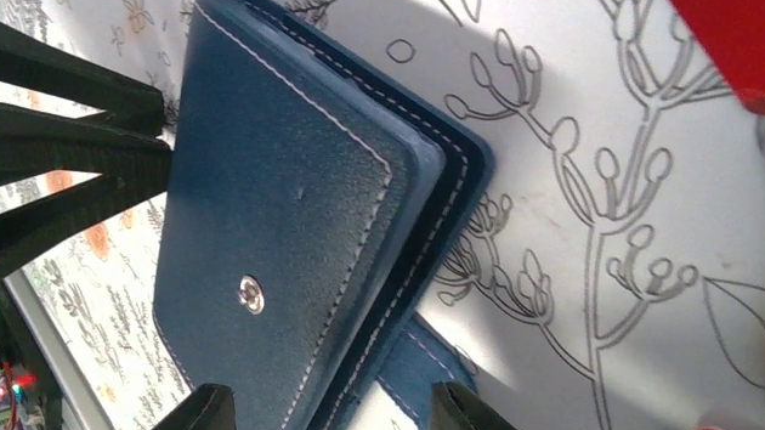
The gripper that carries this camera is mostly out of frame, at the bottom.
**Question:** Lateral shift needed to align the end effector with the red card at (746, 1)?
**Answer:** 4.8 centimeters to the right

